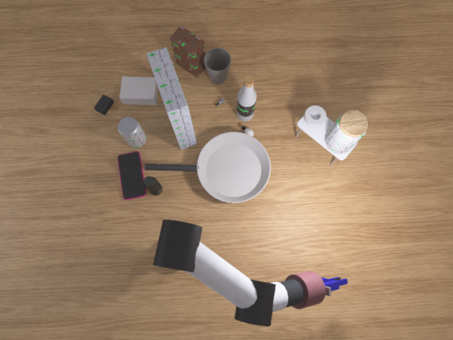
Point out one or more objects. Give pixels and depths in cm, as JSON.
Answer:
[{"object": "jar", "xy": [347, 131], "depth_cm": 97.1}, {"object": "pan", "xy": [228, 167], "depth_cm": 120.0}]

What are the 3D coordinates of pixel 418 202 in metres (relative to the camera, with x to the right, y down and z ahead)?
(0.632, 0.106, 1.172)

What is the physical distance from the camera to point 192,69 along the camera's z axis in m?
1.261

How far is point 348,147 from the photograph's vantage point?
1.055 meters

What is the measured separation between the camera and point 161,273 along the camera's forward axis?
43.75 inches

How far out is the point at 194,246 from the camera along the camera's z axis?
2.177 feet

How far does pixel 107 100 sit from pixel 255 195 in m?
0.612

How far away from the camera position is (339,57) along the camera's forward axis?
4.330 feet

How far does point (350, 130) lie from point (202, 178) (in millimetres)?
476

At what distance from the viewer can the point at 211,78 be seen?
125.9cm

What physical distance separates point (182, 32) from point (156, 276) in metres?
0.788

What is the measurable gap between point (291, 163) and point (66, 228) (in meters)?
0.766

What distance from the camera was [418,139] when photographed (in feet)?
4.040

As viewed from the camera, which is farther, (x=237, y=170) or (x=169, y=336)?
(x=237, y=170)

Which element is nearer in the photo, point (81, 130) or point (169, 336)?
point (169, 336)

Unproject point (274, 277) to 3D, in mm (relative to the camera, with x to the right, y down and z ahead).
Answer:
(149, 333, 1108)

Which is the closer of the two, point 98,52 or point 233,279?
point 233,279

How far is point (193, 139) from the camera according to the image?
1.174 metres
